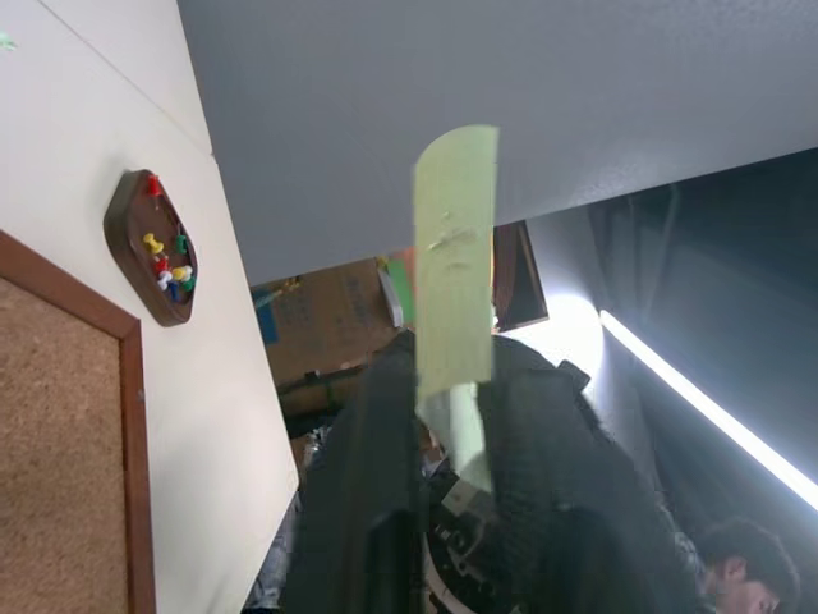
The width across the green note at (454, 288) works out to 13 mm.
From the viewpoint of this photo, the green note at (454, 288) is 78 mm away.
